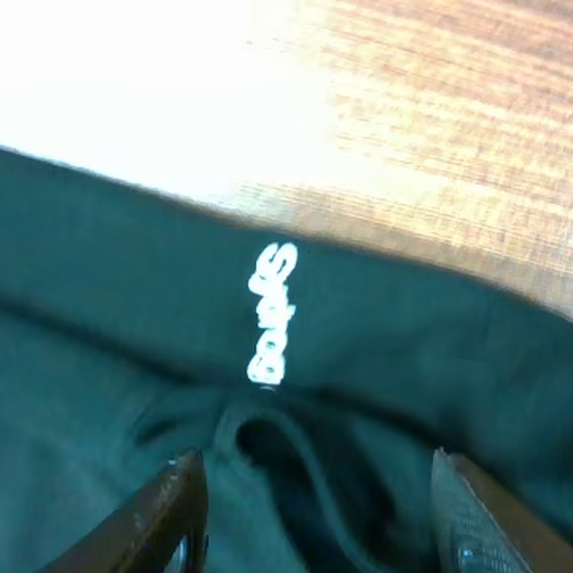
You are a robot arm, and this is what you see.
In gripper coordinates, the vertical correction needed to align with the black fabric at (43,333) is 3.0cm down.
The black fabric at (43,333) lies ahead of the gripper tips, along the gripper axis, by 10.3cm.
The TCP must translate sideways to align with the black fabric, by 11.4cm left.
